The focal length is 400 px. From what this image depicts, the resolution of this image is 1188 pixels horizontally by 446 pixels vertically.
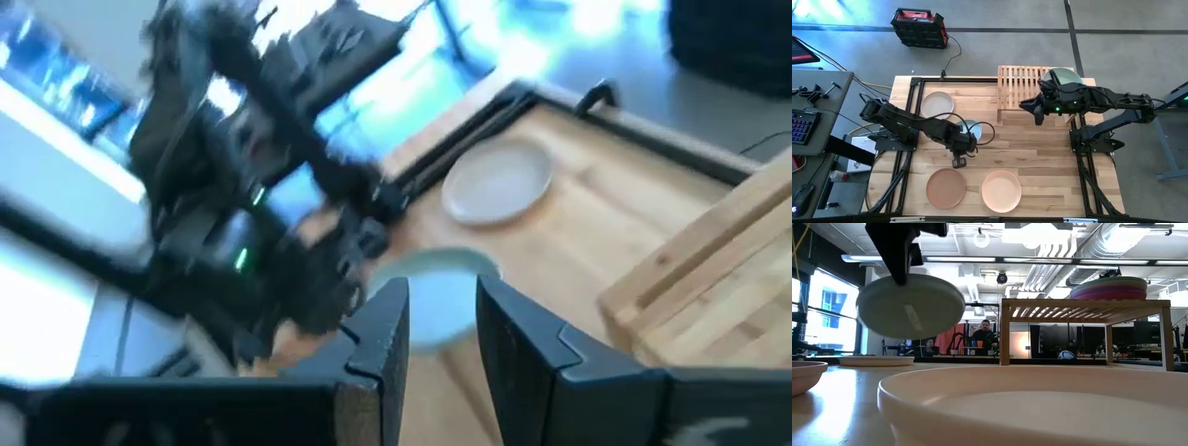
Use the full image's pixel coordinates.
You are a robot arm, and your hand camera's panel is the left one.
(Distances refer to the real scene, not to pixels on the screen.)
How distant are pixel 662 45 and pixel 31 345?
4.295m

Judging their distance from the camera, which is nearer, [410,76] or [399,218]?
[399,218]

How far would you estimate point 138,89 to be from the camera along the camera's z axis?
2.910m

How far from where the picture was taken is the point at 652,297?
0.289 metres

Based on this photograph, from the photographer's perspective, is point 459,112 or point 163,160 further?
point 459,112

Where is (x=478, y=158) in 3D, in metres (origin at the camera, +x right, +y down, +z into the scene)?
(0.139, -0.123, 0.744)

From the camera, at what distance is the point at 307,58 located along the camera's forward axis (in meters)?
1.045

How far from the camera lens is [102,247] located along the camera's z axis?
59.2cm

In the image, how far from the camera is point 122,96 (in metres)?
2.991

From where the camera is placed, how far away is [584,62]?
2.162 metres

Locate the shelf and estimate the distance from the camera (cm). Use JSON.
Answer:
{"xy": [724, 267], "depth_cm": 27.7}

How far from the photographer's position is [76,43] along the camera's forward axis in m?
2.641

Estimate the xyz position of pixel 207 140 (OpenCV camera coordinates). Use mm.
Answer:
(-155, -66, 315)

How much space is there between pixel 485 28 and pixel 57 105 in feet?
10.596

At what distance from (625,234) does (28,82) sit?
12.657 ft

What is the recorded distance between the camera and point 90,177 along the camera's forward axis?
10.585 ft

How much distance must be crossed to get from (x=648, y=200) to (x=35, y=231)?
81.7 centimetres

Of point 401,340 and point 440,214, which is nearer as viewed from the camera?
point 401,340
